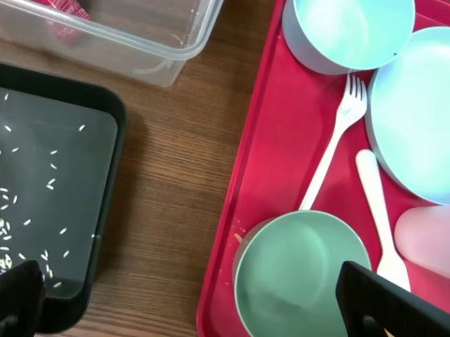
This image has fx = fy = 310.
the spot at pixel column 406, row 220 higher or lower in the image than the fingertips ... higher
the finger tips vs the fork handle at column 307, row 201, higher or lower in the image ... lower
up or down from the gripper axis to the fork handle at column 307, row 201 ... down
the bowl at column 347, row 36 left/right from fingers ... right by 6.3 inches
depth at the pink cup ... 10.0 inches
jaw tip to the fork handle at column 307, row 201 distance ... 8.9 inches
